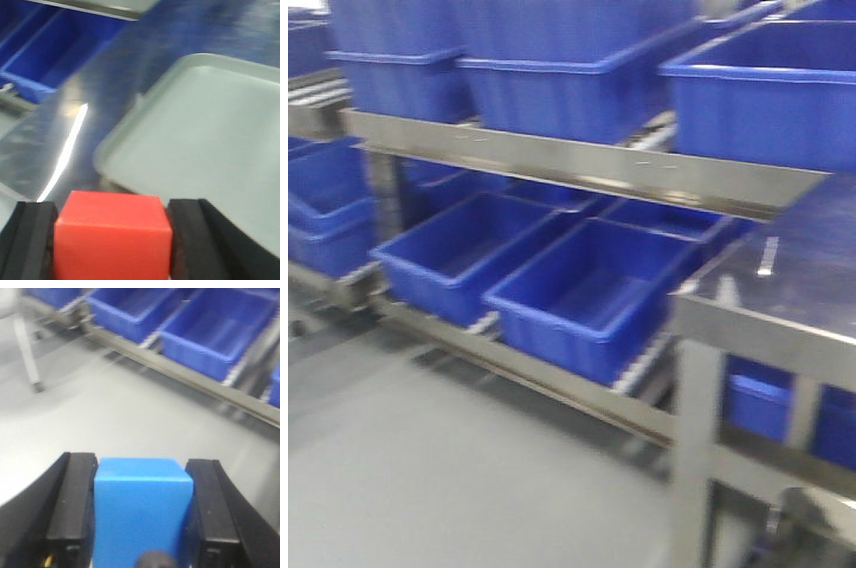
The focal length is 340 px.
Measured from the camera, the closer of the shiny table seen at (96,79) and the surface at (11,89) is the shiny table seen at (96,79).
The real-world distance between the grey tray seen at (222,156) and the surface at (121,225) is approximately 29 cm.
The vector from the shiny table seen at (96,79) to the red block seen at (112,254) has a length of 41 cm.
